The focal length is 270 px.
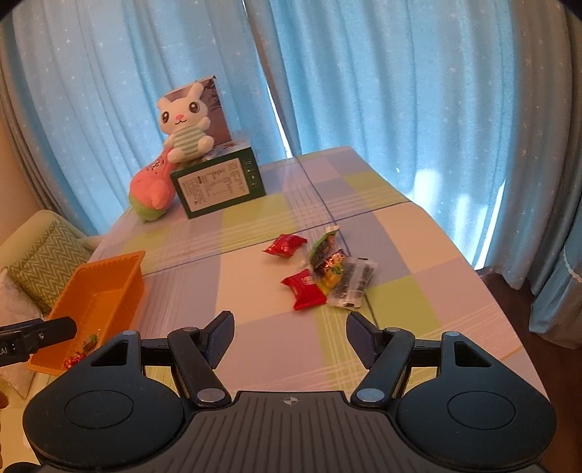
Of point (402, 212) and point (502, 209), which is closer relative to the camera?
point (402, 212)

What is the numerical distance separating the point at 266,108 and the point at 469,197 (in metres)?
0.787

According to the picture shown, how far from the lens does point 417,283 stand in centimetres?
35.4

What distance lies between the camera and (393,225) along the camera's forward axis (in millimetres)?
462

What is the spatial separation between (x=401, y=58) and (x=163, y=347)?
2.905 feet

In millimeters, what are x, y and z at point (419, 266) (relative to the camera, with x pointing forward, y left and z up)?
(377, -193, -21)

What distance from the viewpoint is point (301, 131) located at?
85.1 cm

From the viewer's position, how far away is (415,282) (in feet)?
1.170

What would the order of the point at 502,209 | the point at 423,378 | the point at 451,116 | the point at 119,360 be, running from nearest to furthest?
the point at 119,360, the point at 423,378, the point at 451,116, the point at 502,209

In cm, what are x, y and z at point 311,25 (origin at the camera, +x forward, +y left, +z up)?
(61.7, -6.4, 69.2)

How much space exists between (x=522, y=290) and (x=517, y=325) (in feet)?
0.771

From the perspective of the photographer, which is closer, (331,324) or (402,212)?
(331,324)

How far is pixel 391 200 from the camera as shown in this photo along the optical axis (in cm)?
52.2

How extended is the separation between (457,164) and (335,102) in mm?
477

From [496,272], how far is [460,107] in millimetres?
894

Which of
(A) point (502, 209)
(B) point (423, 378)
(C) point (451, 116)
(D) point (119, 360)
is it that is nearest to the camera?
(D) point (119, 360)

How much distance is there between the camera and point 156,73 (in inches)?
29.21

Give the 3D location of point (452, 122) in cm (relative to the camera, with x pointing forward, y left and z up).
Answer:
(72.1, -54.3, 43.7)

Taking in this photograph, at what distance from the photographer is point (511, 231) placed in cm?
95.3

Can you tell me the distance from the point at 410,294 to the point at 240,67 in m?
0.747

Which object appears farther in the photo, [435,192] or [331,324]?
[435,192]

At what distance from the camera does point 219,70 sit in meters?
0.732

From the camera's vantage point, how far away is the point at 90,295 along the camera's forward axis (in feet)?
1.579
